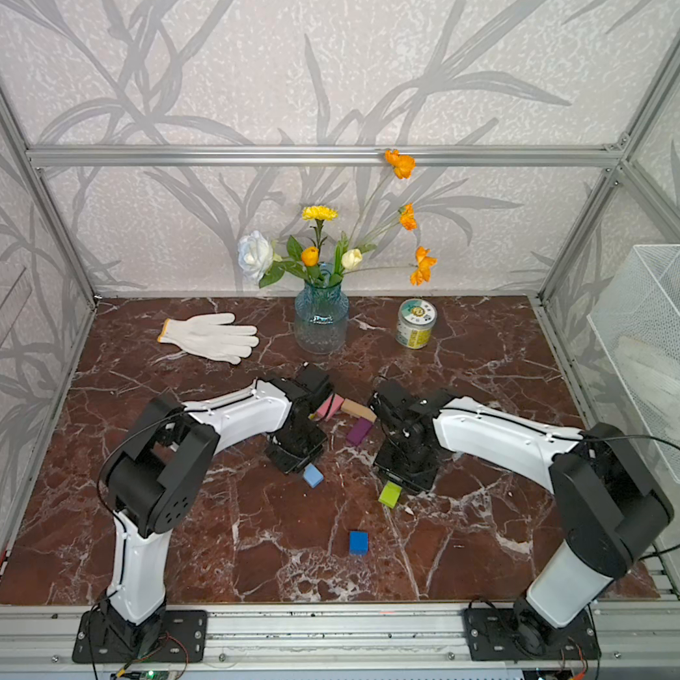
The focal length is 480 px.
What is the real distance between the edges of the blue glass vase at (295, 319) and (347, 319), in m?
0.11
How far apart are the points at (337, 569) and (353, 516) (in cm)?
9.5
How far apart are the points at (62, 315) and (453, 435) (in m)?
0.95
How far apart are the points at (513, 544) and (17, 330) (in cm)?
103.1
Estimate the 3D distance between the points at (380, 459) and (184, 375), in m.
0.49
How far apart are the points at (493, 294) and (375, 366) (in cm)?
40.9
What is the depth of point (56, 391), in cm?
110.7
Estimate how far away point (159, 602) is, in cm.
65.5
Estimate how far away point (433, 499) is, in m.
0.90
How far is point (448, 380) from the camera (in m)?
1.07
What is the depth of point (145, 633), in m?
0.65
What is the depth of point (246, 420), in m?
0.61
